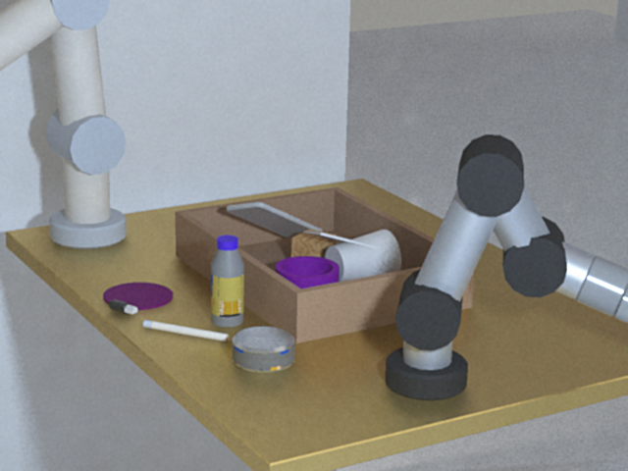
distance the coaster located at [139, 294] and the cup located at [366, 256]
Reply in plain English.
~1.1 feet
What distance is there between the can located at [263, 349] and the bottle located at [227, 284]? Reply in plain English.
approx 0.6 feet
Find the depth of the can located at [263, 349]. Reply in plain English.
Its depth is about 6.6 feet.
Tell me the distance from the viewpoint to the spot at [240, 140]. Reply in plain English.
It's 9.2 feet away.
